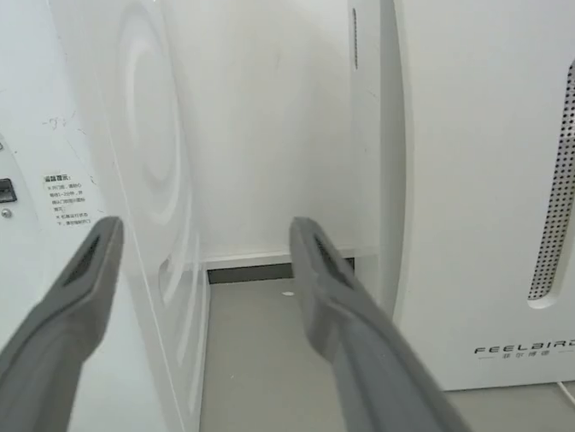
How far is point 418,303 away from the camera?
610 millimetres

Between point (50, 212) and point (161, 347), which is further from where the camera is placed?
point (161, 347)

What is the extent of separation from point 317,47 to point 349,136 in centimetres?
18.1

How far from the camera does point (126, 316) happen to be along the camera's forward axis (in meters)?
0.38

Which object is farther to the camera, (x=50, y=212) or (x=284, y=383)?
(x=284, y=383)

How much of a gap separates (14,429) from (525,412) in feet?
2.56

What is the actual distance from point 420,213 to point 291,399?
38.3cm

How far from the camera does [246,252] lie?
0.97 metres

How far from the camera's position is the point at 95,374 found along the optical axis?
0.41 metres

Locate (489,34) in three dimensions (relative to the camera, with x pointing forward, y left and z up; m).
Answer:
(0.453, -0.196, 0.179)

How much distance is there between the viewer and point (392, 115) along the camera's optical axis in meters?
0.53

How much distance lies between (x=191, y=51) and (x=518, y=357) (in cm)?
72.0

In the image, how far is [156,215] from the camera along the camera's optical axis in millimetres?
505

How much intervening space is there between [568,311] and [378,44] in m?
0.44

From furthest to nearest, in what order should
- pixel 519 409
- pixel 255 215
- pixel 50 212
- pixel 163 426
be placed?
pixel 255 215
pixel 519 409
pixel 163 426
pixel 50 212

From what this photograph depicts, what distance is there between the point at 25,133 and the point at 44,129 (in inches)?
0.64

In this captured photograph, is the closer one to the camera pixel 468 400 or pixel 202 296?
pixel 468 400

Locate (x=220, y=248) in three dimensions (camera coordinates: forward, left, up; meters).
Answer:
(0.963, 0.155, -0.074)

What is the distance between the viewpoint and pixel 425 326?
632 mm

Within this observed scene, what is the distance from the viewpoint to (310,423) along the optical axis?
0.68m

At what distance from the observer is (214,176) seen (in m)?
0.88

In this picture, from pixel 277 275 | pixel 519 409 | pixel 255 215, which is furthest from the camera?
pixel 277 275

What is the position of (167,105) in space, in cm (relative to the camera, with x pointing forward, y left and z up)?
(65.3, 19.3, 17.9)
